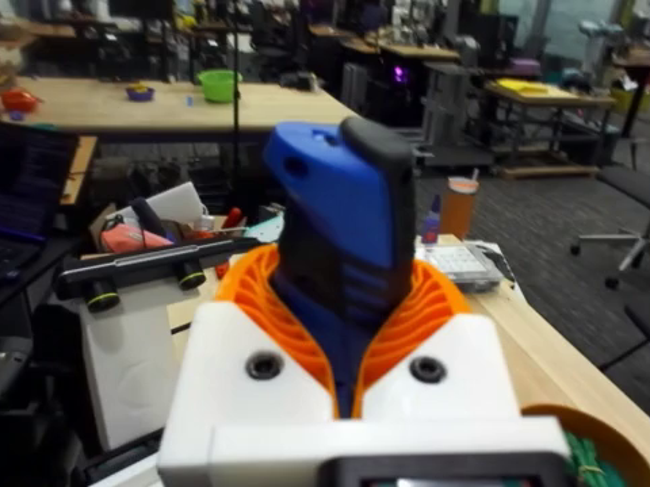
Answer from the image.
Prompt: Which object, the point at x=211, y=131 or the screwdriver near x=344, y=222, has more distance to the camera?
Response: the point at x=211, y=131

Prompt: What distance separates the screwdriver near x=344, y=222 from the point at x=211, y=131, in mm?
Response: 2191mm

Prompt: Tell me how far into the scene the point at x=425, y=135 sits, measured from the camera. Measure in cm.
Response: 450.3cm

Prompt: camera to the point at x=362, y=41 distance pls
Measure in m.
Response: 5.727m

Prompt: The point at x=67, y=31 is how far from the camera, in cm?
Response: 402.6cm

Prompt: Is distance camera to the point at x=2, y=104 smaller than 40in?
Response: no

